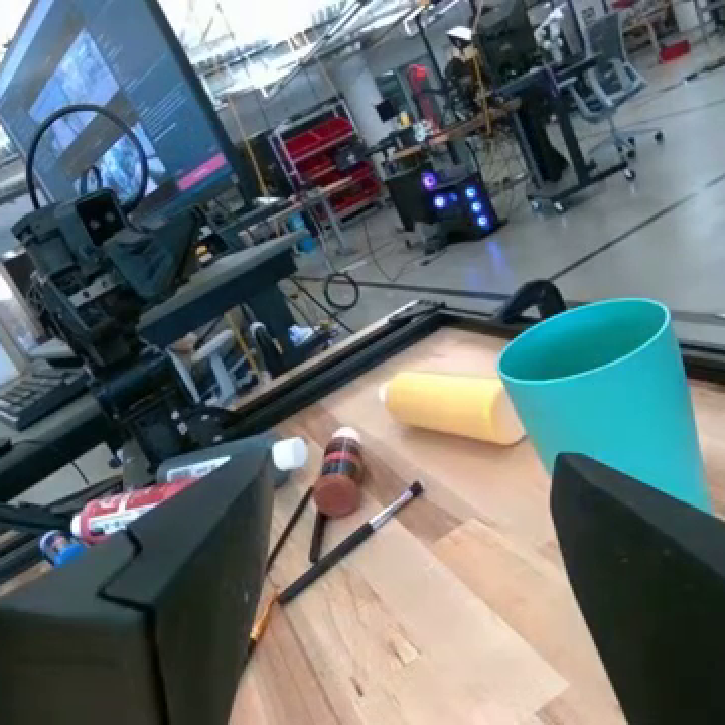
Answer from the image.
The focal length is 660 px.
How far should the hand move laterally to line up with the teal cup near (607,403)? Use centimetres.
right by 9 cm

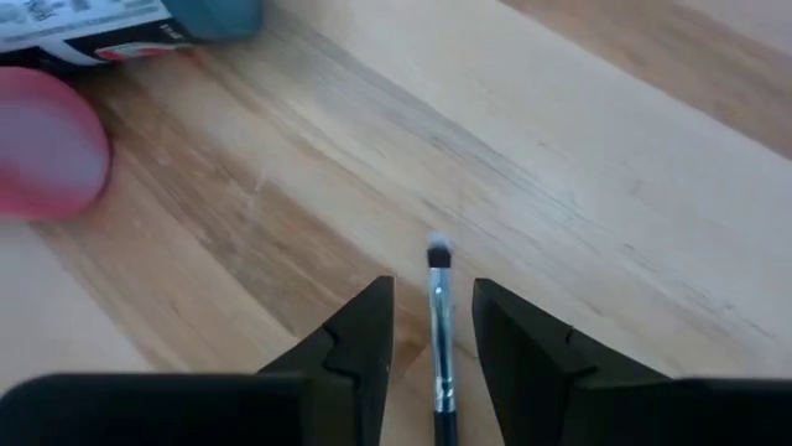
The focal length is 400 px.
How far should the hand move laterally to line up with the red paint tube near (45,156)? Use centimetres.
left by 13 cm

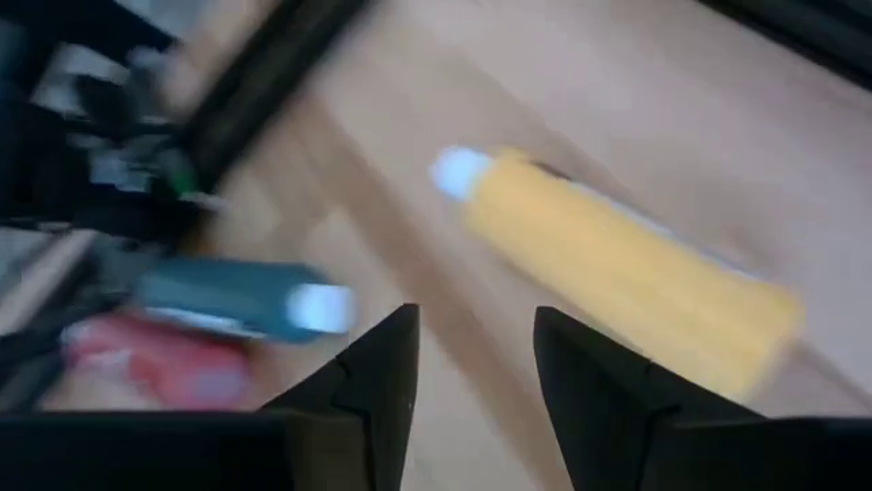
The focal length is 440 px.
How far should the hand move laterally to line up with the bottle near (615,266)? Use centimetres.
right by 6 cm

